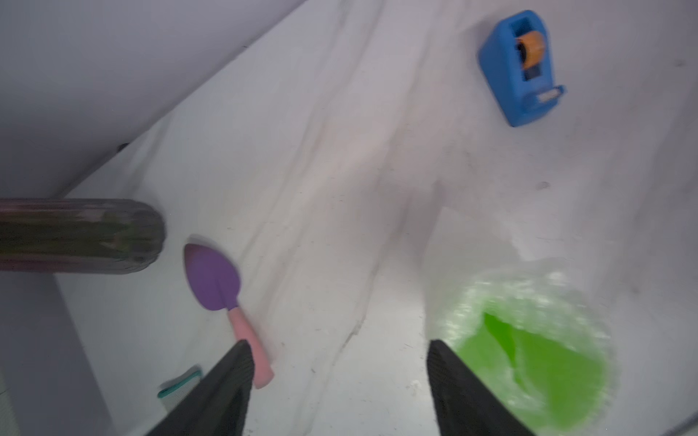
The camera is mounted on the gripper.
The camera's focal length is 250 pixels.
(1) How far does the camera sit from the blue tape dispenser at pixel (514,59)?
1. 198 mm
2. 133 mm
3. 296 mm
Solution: 3
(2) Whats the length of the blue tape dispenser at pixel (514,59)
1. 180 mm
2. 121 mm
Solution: 2
